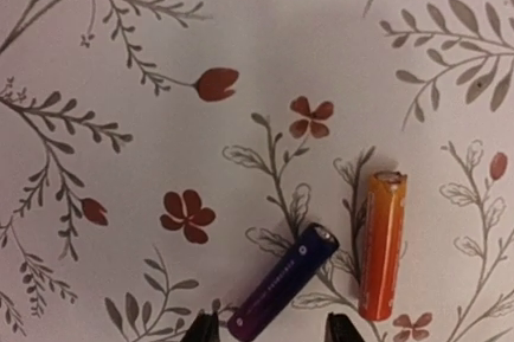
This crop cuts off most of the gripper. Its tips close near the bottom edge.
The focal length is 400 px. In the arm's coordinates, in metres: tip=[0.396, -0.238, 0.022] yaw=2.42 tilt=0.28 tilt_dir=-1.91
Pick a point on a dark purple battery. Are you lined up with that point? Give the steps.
Dark purple battery: pixel (283, 283)
Spot straight below the gripper: (277, 302)
Gap right in the picture ≈ 0.000 m
Gap up in the picture ≈ 0.007 m
Picture right, in the arm's axes = (cos(yaw), sin(yaw)) = (cos(2.42), sin(2.42)) = (-0.751, 0.661)
Picture up, in the arm's axes = (-sin(yaw), cos(yaw)) = (-0.661, -0.751)
Move = gap right × picture right + gap up × picture up = 0.000 × (-0.751, 0.661) + 0.007 × (-0.661, -0.751) = (-0.005, -0.005) m
Target = tip + move = (0.396, -0.238) + (-0.005, -0.005) = (0.391, -0.243) m
Length of the move = √((-0.005)² + (-0.005)²) = 0.007 m
Lined up (within 0.02 m)? 0.007 < 0.02, so yes
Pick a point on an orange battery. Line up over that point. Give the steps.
Orange battery: pixel (381, 244)
Spot straight below the gripper: (277, 302)
Gap right in the picture ≈ 0.026 m
Gap up in the picture ≈ 0.020 m
Picture right, in the arm's axes = (cos(yaw), sin(yaw)) = (cos(2.42), sin(2.42)) = (-0.751, 0.661)
Picture up, in the arm's axes = (-sin(yaw), cos(yaw)) = (-0.661, -0.751)
Move = gap right × picture right + gap up × picture up = 0.026 × (-0.751, 0.661) + 0.020 × (-0.661, -0.751) = (-0.033, 0.002) m
Target = tip + move = (0.396, -0.238) + (-0.033, 0.002) = (0.363, -0.236) m
Length of the move = √((-0.033)² + 0.002²) = 0.033 m
Lined up to begin with (within 0.02 m)? 0.033 ≥ 0.02, so no
